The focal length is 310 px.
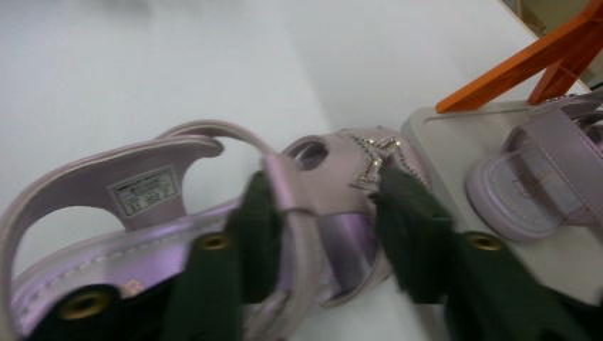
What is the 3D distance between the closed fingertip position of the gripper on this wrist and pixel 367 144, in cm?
3.0

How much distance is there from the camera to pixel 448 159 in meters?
0.195

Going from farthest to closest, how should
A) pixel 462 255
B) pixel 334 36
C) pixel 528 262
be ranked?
pixel 334 36, pixel 528 262, pixel 462 255

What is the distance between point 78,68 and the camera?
165mm

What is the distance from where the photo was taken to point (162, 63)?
18.3 cm

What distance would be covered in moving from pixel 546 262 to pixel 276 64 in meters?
0.204

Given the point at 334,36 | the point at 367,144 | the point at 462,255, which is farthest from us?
the point at 334,36

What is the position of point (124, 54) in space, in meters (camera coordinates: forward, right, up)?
(0.179, -0.102, 0.068)

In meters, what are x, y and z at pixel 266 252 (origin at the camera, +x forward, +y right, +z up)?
(0.072, -0.008, -0.019)

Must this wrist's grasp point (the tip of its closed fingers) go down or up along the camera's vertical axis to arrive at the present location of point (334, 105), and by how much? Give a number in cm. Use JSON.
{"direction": "up", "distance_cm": 5.2}

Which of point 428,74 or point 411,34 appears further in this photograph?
point 411,34

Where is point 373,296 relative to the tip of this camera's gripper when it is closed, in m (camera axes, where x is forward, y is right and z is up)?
(0.032, 0.025, -0.051)

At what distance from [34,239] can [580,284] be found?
0.272 metres

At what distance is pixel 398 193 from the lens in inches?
3.44

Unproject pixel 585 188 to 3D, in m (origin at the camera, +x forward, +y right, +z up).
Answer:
(0.141, 0.131, -0.008)

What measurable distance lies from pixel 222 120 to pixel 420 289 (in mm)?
136

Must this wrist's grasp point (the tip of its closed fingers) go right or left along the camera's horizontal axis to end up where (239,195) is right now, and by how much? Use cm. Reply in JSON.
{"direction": "left", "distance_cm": 3.9}

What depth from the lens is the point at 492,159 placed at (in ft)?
0.607

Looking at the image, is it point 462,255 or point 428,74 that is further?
point 428,74

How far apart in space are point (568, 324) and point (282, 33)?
0.228m

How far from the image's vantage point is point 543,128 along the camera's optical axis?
0.154 m

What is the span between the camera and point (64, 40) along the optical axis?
0.173 meters

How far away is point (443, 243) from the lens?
73 millimetres

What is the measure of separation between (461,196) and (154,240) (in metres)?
0.162

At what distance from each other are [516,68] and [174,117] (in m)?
0.213

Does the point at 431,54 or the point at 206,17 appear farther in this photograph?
the point at 431,54

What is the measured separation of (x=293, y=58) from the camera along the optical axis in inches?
8.59
